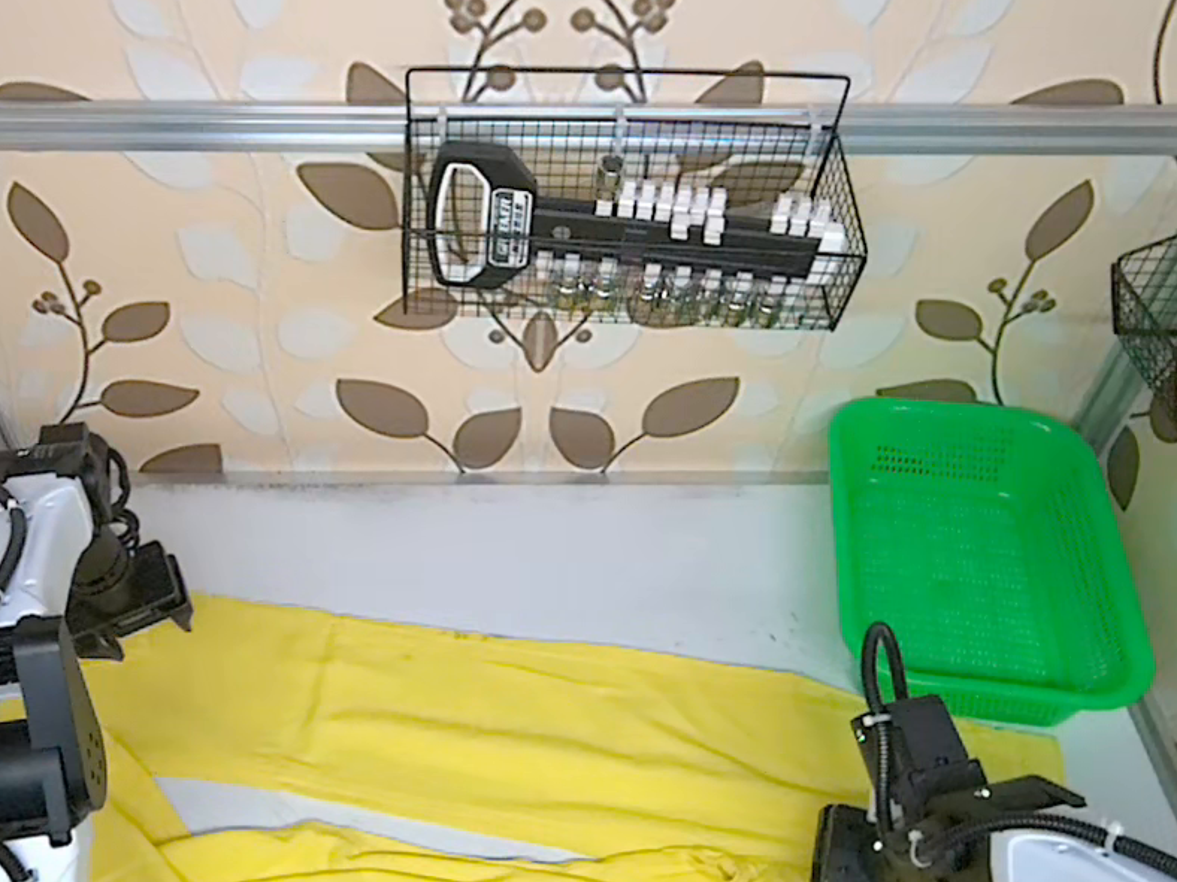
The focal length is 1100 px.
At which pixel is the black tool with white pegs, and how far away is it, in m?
(489, 226), 0.861 m
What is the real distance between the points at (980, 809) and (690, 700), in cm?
40.7
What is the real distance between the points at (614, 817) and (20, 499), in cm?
54.6
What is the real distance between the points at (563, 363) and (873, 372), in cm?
32.6
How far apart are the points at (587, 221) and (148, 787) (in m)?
0.615
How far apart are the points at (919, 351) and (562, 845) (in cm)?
63.2
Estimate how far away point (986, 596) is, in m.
1.121
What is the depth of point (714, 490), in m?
1.220
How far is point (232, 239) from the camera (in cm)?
103.0
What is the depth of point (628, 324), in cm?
112.8
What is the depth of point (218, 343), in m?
1.126
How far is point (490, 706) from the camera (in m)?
1.039
